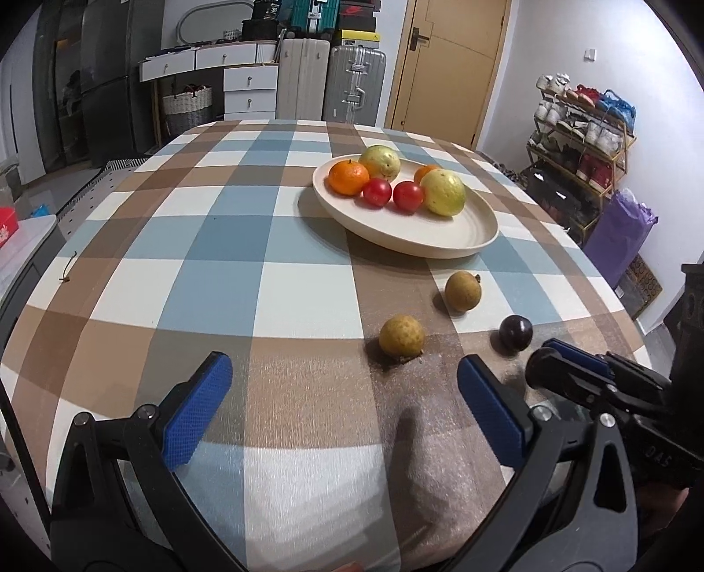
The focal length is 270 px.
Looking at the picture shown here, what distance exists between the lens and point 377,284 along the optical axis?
0.196 metres

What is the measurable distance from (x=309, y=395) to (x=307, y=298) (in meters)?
0.067

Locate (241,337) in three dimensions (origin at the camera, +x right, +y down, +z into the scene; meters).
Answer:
(-0.060, 0.036, 0.148)

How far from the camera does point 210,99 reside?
4.526ft

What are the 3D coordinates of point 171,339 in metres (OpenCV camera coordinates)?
(-0.104, 0.038, 0.137)

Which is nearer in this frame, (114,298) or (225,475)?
(225,475)

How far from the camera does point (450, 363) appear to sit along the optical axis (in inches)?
6.03

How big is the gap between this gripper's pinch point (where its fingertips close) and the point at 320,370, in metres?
0.023

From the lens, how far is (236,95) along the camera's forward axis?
4.398 feet

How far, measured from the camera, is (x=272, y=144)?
0.403m

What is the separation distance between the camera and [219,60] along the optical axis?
3.723 ft

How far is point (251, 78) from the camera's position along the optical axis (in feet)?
4.187

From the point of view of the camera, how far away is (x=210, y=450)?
0.320 ft

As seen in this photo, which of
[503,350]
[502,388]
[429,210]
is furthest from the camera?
[429,210]

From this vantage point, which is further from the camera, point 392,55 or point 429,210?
point 392,55

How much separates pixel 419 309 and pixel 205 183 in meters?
0.272

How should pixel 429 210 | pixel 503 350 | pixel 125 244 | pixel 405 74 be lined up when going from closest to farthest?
pixel 503 350 → pixel 125 244 → pixel 429 210 → pixel 405 74

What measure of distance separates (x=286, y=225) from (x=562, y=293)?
29.7 centimetres

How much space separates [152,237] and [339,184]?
0.624 feet

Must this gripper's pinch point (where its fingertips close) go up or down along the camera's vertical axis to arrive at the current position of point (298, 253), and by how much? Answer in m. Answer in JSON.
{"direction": "up", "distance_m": 0.052}

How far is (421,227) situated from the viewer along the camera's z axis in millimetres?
256

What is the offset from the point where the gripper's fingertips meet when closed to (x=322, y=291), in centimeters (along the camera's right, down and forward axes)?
(-1.4, -2.5, 5.4)

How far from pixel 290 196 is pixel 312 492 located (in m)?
0.261

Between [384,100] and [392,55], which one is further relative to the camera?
[384,100]

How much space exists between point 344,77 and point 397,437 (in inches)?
70.61

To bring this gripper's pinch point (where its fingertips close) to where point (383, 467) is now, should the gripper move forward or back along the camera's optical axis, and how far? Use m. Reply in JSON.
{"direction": "back", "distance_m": 0.025}

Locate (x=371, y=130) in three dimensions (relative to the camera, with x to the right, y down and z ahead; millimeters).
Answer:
(63, -336, 559)
